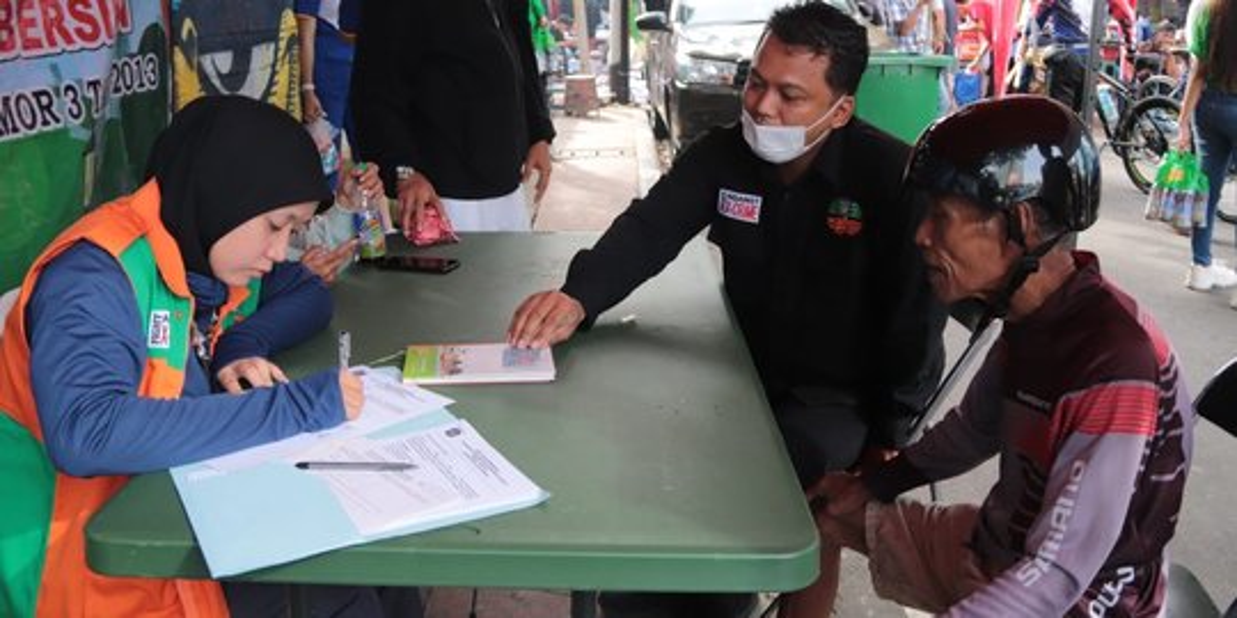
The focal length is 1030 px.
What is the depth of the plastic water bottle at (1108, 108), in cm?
846.1
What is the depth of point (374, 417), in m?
1.34
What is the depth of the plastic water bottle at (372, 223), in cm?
216.4
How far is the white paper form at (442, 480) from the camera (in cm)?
115.6
